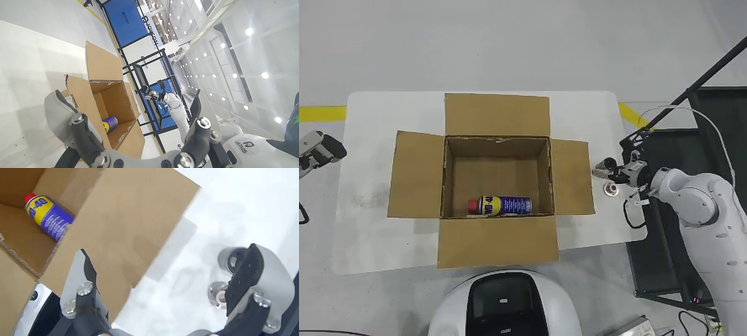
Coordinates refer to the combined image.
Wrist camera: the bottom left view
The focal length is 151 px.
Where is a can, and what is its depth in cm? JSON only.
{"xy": [49, 216], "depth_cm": 31.1}
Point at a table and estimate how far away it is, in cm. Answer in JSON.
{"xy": [252, 176], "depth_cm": 31.2}
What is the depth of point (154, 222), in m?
0.187
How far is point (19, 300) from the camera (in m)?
0.203
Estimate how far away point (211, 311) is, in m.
0.319
